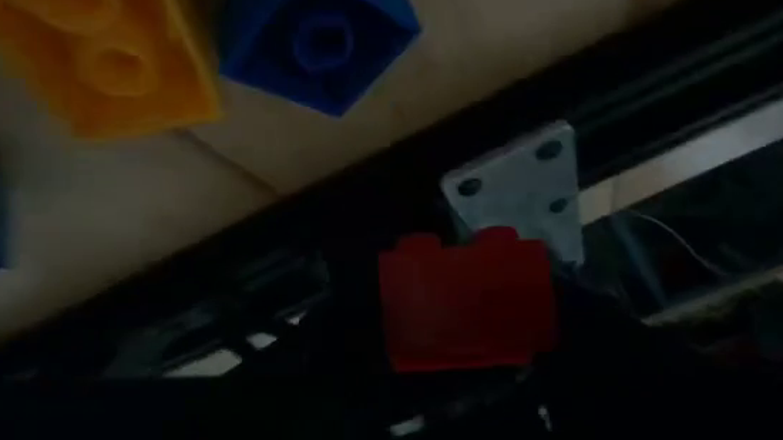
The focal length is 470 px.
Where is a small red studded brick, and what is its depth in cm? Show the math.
Location: (467, 298)
Edges: (382, 308), (552, 292)
Apparent span = √((552 - 382)² + (308 - 292)²) = 171 px
Actual span ≈ 3.2 cm
Depth = focal length · actual span / apparent span = 470 · 3.2 / 171 = 8.8 cm
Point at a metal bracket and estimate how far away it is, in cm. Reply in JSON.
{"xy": [514, 198], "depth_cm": 19.2}
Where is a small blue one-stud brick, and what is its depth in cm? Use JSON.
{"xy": [322, 20], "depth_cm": 9.5}
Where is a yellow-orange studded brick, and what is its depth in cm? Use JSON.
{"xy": [94, 29], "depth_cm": 7.7}
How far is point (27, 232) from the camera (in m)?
0.148
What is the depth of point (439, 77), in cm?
14.7
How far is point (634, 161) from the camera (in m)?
0.207
